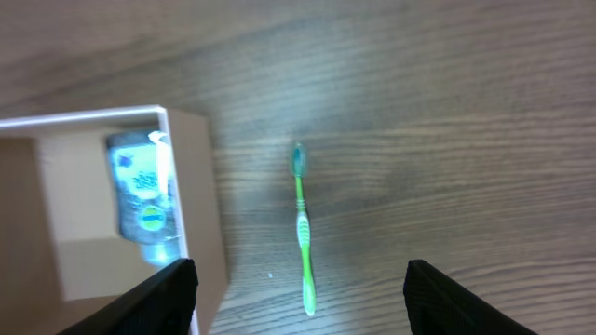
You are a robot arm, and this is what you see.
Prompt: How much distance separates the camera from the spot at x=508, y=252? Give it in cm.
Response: 32.9 centimeters.

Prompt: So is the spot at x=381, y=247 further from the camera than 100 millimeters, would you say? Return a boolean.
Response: True

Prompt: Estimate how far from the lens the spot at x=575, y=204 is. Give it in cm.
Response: 32.4 centimeters.

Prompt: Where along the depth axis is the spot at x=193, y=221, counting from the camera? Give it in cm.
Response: 24.0 centimeters.

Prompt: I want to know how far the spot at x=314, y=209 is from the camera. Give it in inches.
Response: 12.8 inches.

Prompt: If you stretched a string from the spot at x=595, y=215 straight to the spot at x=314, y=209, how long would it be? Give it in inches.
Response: 12.0 inches.

